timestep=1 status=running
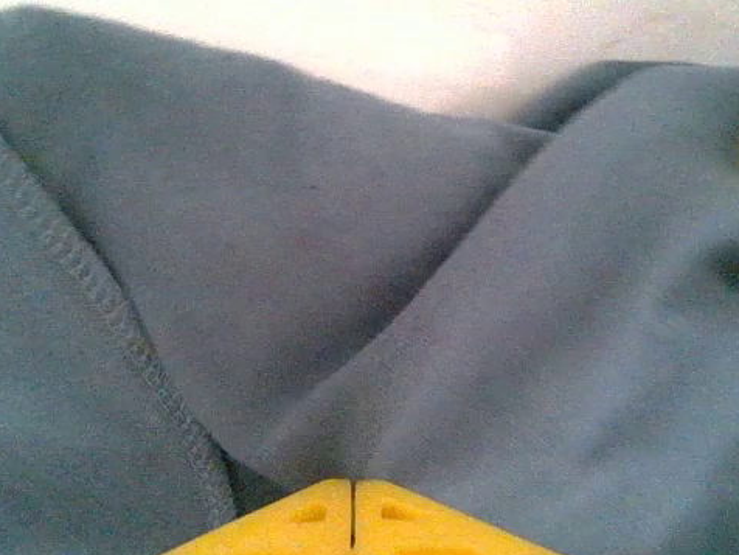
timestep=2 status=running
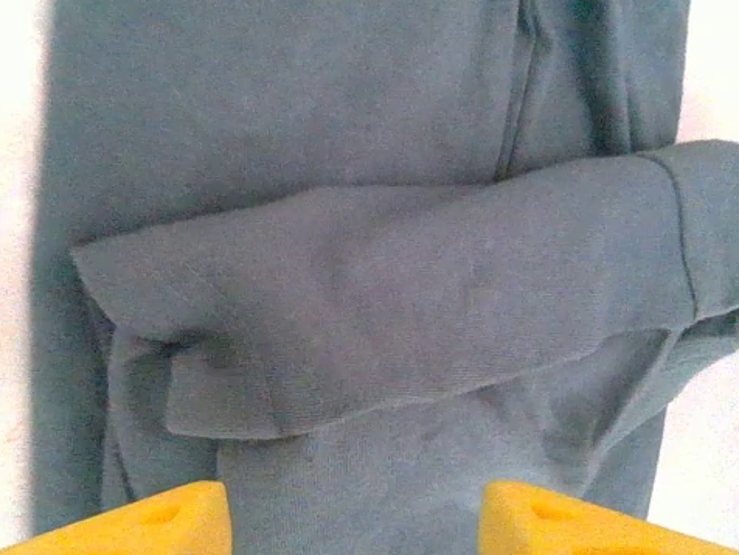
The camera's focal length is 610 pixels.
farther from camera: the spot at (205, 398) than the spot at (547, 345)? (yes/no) No.
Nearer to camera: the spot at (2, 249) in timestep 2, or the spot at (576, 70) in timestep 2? Looking at the spot at (2, 249) in timestep 2 and the spot at (576, 70) in timestep 2, what sits nearer the lens is the spot at (2, 249) in timestep 2.
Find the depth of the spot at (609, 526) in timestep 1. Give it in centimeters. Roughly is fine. The spot at (609, 526) in timestep 1 appears at a camera distance of 14 centimeters.
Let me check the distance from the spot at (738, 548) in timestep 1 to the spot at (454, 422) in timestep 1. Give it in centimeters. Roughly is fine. The vector from the spot at (738, 548) in timestep 1 to the spot at (454, 422) in timestep 1 has a length of 9 centimeters.
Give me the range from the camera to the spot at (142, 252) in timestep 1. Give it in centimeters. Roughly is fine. The spot at (142, 252) in timestep 1 appears at a camera distance of 12 centimeters.
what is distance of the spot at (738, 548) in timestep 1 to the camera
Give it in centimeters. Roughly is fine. The spot at (738, 548) in timestep 1 is at a depth of 16 centimeters.
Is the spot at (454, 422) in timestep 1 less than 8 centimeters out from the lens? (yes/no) No.
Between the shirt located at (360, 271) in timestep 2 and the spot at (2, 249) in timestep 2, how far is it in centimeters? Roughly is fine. The estimated distance from the shirt located at (360, 271) in timestep 2 to the spot at (2, 249) in timestep 2 is 8 centimeters.
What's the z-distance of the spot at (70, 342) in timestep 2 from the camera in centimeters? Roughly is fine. The distance from the camera to the spot at (70, 342) in timestep 2 is 15 centimeters.
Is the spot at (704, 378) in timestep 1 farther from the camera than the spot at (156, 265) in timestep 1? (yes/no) Yes.
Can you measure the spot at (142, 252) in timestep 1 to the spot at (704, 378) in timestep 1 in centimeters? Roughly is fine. The spot at (142, 252) in timestep 1 and the spot at (704, 378) in timestep 1 are 13 centimeters apart.
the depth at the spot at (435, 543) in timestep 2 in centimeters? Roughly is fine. From the lens, the spot at (435, 543) in timestep 2 is about 17 centimeters away.
